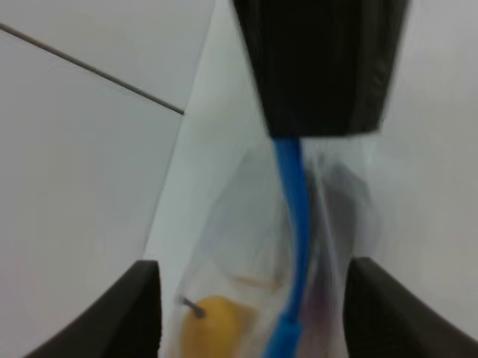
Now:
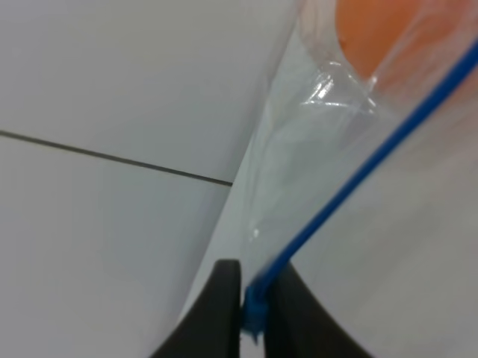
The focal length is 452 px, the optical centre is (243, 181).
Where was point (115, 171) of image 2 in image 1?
out of view
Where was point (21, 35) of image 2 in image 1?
out of view
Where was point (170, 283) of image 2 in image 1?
out of view
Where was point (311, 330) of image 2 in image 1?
on the gripper
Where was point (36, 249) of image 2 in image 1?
out of view
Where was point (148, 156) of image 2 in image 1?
out of view
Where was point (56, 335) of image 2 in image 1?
out of view
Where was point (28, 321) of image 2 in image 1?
out of view
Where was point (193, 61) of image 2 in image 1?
out of view
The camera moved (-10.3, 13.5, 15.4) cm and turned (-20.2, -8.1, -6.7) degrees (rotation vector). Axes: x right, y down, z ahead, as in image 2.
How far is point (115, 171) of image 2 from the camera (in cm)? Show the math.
Match in image 1: out of view, so can't triangulate
Estimated depth ≈ 33.5 cm
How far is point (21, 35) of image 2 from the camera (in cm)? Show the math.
Match in image 1: out of view, so can't triangulate
Estimated depth ≈ 29.5 cm
